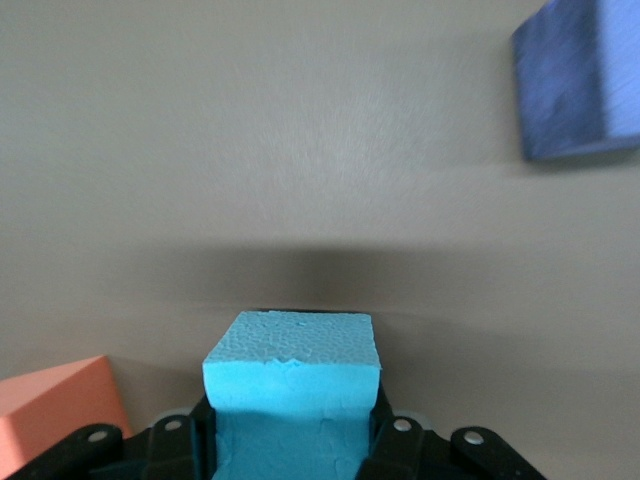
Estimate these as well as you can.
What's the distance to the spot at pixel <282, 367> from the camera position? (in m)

Roughly 0.127 m.

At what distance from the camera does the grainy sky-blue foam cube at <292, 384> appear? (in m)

I'd say 0.128 m.

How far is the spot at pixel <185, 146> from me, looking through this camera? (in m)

0.188 m from the camera.

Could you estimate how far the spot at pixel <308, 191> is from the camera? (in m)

About 0.188 m from the camera.

